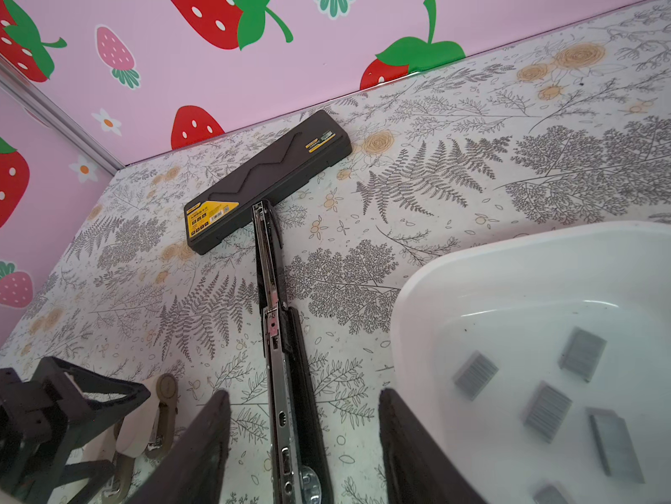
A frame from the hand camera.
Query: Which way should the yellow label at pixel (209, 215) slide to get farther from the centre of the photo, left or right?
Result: Left.
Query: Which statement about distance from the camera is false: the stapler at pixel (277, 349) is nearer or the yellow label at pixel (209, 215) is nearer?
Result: The yellow label is nearer.
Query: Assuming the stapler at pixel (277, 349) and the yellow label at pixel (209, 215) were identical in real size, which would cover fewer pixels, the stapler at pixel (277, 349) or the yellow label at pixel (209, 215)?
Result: The yellow label.
